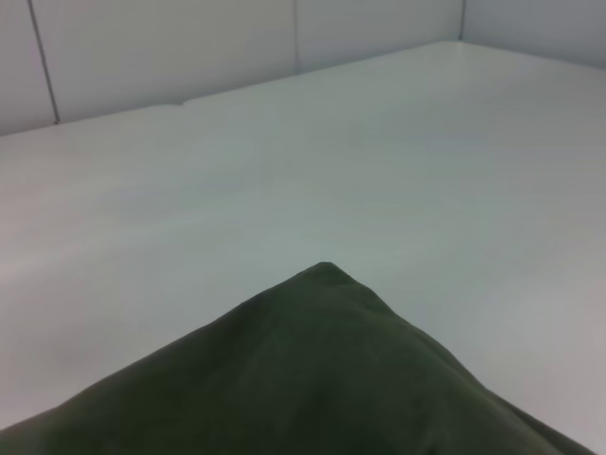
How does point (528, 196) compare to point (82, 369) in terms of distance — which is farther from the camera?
point (528, 196)

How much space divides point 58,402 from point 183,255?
0.154 metres

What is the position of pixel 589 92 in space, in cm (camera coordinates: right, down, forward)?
(39.0, -19.0, 80.5)

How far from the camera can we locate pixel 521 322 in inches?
14.42

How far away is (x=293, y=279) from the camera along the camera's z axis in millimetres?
400

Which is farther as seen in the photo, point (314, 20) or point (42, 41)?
point (314, 20)

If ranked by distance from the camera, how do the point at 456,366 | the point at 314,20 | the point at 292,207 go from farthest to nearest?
the point at 314,20 > the point at 292,207 > the point at 456,366

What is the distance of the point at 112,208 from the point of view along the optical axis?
1.726 feet

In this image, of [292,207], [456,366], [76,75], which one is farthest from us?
[76,75]

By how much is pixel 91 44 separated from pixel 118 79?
56mm

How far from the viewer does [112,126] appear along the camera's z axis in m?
0.730

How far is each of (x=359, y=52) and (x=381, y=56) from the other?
0.149ft

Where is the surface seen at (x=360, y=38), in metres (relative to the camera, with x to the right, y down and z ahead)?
(0.089, -0.329, 0.994)

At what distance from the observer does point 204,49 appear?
0.836 m

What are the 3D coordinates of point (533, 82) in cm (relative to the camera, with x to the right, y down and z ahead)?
(33.0, -21.5, 85.0)

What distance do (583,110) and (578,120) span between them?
44 mm

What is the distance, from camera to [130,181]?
22.74 inches

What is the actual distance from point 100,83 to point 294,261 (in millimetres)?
481

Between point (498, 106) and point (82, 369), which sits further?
point (498, 106)

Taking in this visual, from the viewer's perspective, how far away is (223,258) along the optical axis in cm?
43.9

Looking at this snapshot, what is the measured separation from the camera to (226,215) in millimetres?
503

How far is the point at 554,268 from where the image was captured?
16.55 inches

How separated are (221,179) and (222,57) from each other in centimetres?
35.1
